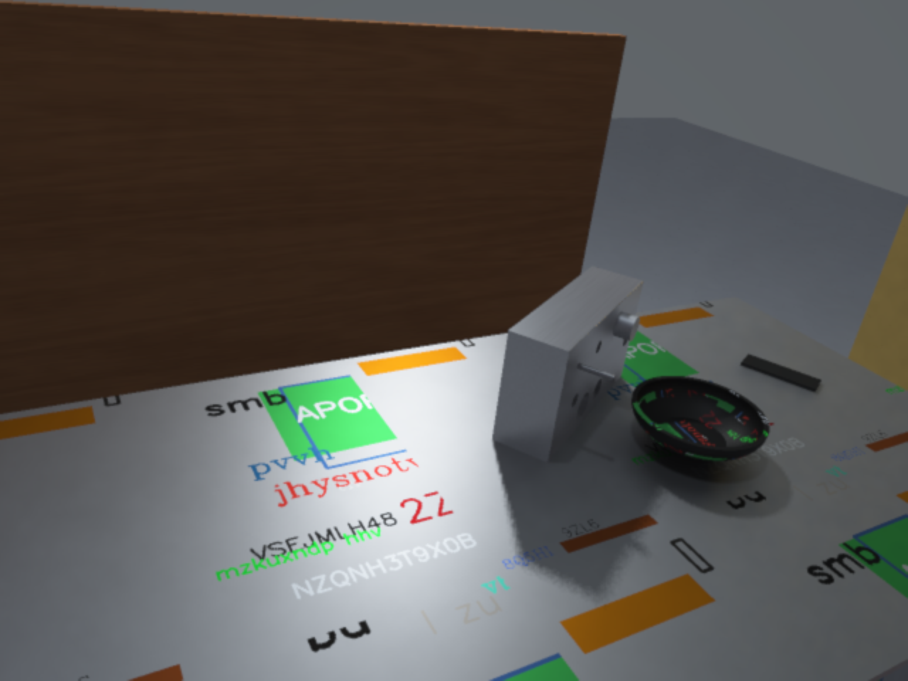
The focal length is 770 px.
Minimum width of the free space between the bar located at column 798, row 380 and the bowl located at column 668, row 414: 5.3 inches
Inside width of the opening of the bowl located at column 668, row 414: 4.6 inches
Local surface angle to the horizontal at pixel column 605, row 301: 0°
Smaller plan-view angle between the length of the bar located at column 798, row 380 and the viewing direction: 57°
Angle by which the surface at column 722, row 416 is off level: 37°
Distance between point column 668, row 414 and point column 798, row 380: 7.9 inches
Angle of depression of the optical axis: 28°
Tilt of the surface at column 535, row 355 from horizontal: 90°
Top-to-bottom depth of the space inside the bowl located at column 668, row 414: 1.1 inches
